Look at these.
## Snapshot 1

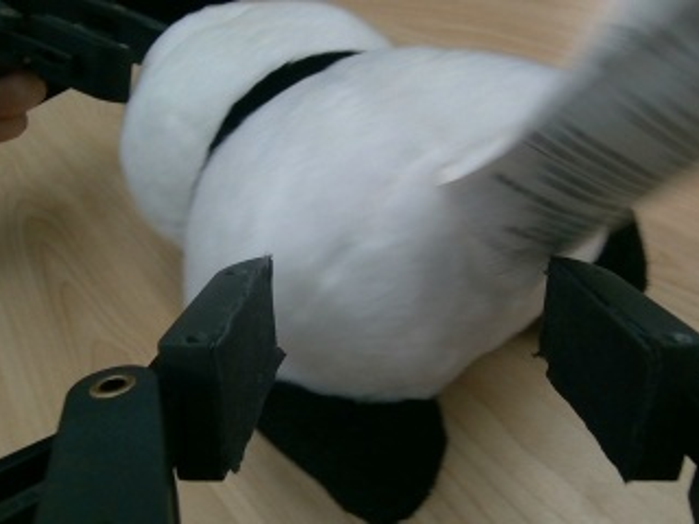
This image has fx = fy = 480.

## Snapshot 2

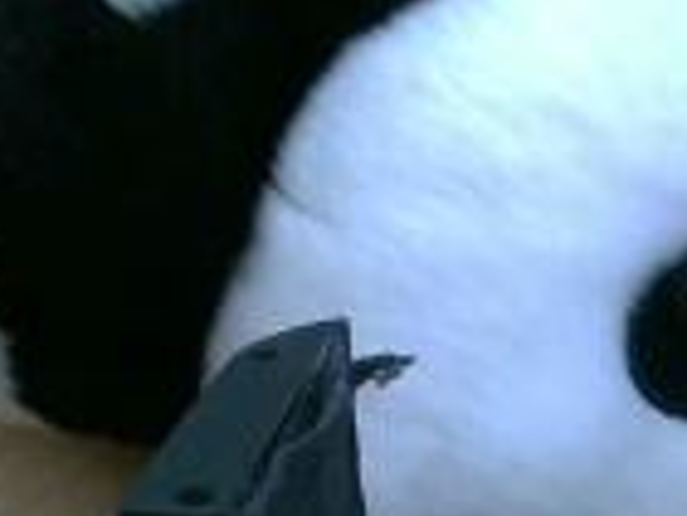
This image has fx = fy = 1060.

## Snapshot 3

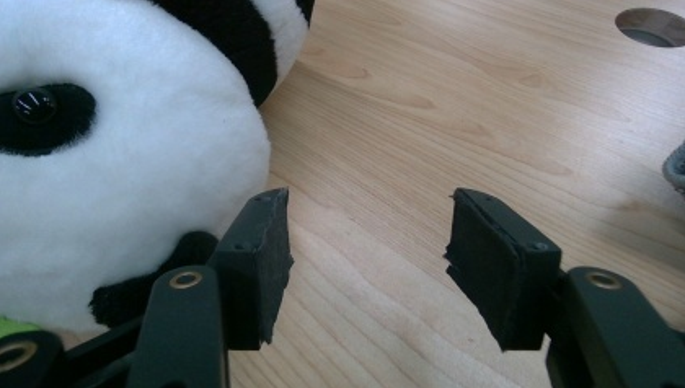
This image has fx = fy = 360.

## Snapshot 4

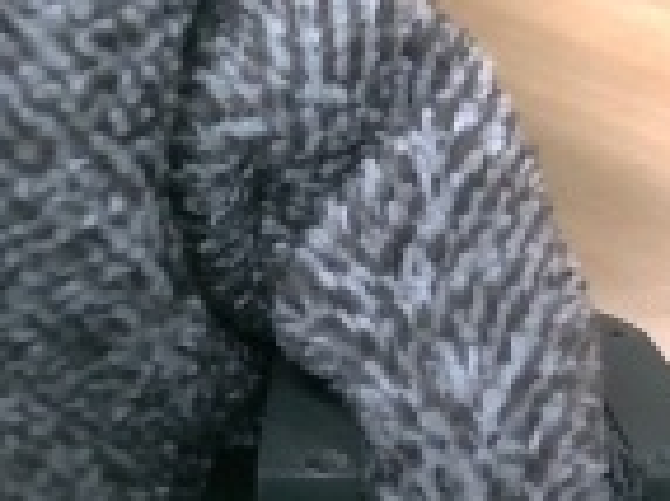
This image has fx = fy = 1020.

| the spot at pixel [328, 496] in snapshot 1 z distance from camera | 7.1 inches. |
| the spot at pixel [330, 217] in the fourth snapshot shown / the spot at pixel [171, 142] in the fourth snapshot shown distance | 0.6 inches. |
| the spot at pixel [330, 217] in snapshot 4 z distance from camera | 3.5 inches. |
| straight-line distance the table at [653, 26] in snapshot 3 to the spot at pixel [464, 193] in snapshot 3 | 11.3 inches. |
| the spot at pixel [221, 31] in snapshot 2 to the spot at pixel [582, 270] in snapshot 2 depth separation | 1.0 inches. |
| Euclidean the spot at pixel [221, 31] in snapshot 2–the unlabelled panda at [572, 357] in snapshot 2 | 2.5 inches. |
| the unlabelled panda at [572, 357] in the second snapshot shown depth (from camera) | 4.8 inches. |
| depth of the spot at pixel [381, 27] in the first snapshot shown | 16.5 inches. |
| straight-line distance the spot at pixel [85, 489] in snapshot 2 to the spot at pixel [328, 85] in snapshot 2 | 4.3 inches. |
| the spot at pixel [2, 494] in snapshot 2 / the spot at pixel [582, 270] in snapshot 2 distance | 5.4 inches. |
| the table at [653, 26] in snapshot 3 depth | 10.4 inches. |
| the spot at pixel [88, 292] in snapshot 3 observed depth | 4.3 inches. |
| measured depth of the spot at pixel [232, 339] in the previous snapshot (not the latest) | 3.0 inches. |
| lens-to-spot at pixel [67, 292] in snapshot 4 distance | 3.4 inches. |
